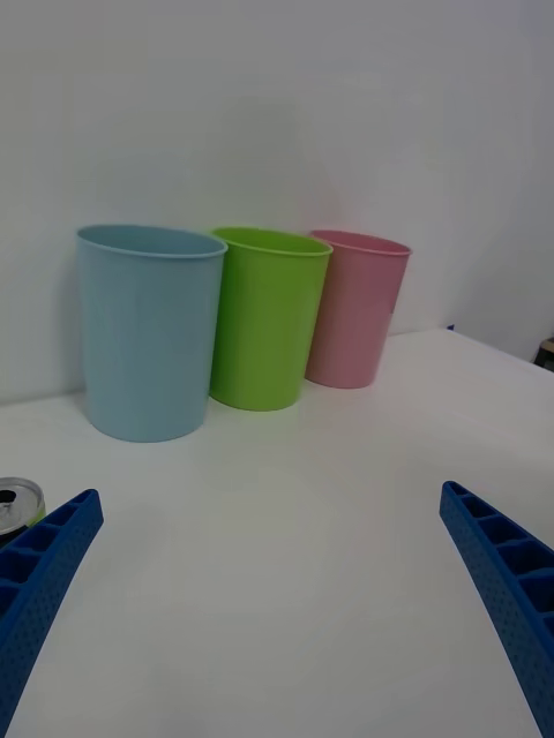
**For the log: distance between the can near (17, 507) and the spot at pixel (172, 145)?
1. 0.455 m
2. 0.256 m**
1

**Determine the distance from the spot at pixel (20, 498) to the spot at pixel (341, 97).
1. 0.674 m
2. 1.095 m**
1

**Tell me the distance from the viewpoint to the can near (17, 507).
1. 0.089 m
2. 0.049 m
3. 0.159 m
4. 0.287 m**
4

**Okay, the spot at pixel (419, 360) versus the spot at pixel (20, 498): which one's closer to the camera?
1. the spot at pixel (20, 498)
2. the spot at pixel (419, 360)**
1

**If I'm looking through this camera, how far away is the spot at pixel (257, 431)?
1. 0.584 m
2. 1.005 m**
1

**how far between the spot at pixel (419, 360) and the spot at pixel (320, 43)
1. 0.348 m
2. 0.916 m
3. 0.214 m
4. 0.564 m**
4

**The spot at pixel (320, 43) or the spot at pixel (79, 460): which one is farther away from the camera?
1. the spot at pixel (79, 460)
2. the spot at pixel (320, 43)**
2

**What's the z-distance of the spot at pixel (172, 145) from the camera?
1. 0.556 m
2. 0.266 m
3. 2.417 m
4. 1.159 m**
1

